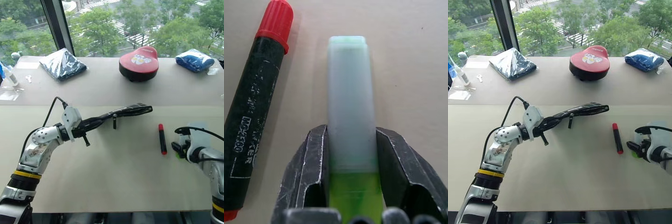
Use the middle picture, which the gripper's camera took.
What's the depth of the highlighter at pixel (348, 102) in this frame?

90 mm

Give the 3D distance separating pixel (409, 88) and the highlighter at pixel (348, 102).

47 mm

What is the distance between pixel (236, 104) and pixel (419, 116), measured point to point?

100 mm

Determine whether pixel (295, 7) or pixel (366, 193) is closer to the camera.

pixel (366, 193)

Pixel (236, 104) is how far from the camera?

90 mm

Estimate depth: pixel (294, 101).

109 mm

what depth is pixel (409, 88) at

113 mm

